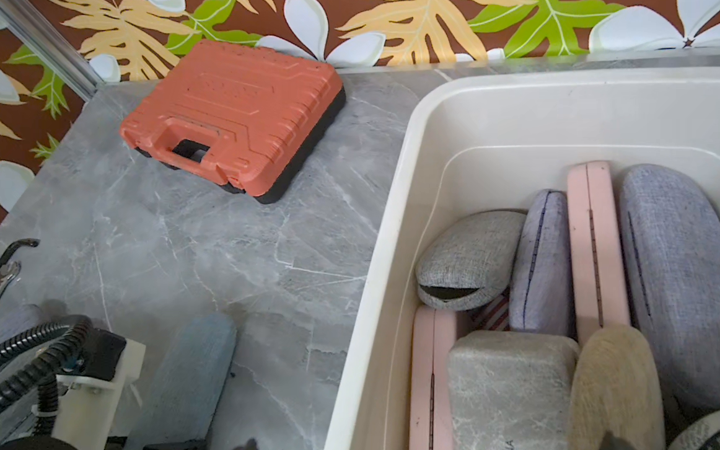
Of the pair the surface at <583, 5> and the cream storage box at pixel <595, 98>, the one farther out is the surface at <583, 5>.
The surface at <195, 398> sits 17.1 inches from the camera.
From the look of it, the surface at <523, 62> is 21.0 inches from the camera.
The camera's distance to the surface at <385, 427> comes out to 8.6 inches.
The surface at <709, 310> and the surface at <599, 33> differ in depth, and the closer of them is the surface at <709, 310>.
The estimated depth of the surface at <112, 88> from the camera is 31.8 inches.
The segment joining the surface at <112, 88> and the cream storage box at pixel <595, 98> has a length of 32.1 inches.
